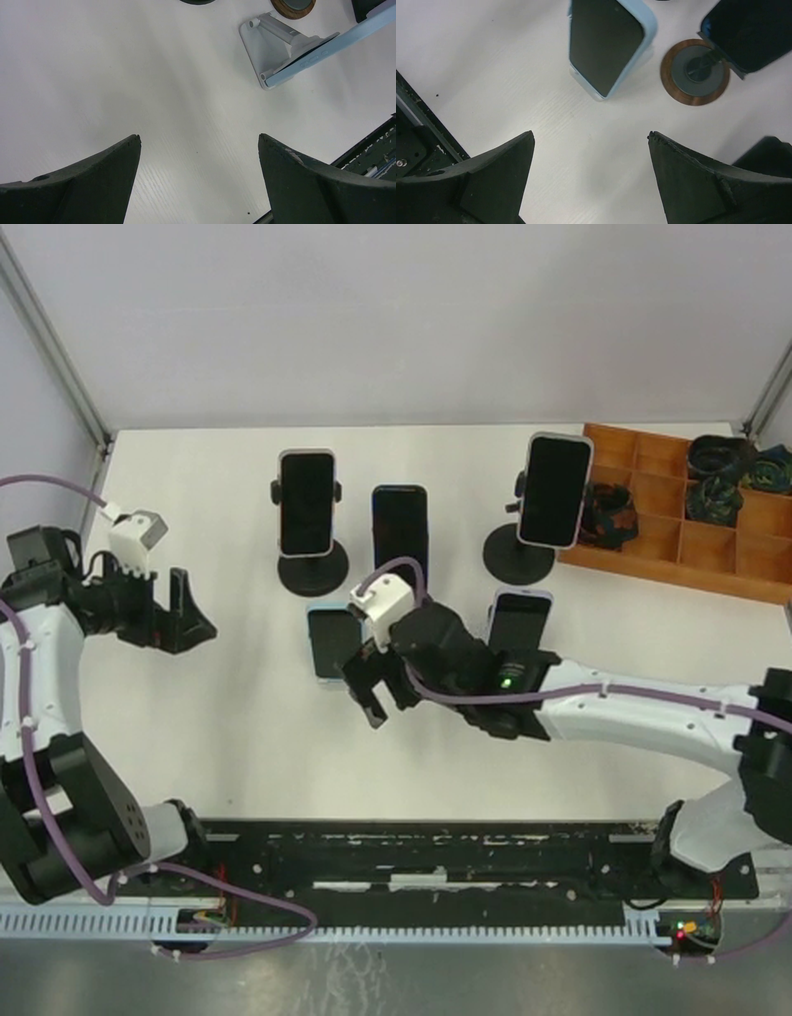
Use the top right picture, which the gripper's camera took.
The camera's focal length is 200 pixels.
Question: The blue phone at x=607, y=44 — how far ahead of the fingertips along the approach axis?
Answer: 6.7 cm

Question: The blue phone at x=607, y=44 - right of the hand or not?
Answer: yes

